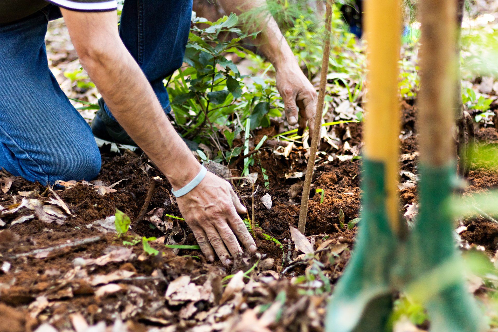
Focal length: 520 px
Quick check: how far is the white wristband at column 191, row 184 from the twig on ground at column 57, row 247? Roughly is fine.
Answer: Approx. 9 inches
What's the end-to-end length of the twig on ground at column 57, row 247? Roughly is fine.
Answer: Approx. 6 inches
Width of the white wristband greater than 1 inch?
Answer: No
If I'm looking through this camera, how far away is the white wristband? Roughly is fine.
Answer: Approx. 35 inches
